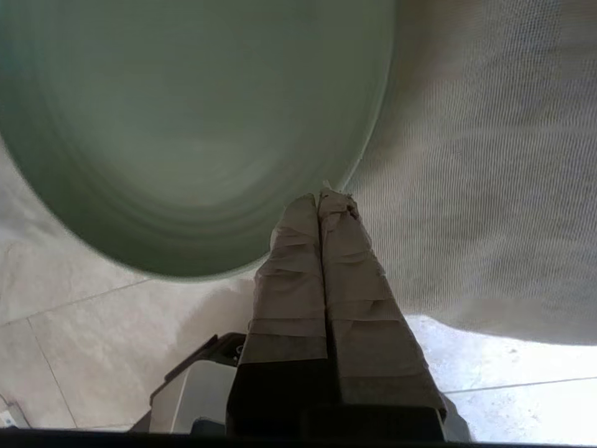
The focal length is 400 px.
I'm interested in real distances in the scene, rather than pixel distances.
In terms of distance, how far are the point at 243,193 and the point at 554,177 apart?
0.368 ft

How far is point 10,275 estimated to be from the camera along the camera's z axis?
987 millimetres

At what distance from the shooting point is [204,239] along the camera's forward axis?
0.595ft

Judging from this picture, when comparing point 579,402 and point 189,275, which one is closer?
point 189,275

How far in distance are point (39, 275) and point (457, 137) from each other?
3.511ft

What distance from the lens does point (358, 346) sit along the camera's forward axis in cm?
7.9

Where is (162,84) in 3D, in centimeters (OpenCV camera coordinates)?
(-5.9, -6.0, 17.2)

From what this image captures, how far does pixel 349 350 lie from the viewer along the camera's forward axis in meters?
0.078

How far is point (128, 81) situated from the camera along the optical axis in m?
0.178

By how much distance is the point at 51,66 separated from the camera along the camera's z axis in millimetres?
186

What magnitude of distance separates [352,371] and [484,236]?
0.098 metres

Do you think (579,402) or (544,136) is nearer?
(544,136)

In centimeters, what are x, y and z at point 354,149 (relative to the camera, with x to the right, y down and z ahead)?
(1.9, -2.6, 14.0)

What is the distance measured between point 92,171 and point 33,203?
6.1 cm

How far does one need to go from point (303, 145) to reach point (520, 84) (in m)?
0.072

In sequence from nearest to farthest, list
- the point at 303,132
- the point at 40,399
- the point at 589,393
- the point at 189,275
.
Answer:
the point at 303,132
the point at 189,275
the point at 589,393
the point at 40,399

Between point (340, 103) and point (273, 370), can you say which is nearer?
point (273, 370)

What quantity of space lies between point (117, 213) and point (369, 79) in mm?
134

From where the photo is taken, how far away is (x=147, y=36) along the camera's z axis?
0.168 meters

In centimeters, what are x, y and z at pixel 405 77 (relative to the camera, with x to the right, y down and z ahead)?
(3.5, -4.8, 13.3)

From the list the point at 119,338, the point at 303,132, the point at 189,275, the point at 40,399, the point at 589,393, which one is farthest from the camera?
the point at 40,399

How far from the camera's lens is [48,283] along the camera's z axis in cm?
94.1

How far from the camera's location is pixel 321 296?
91mm
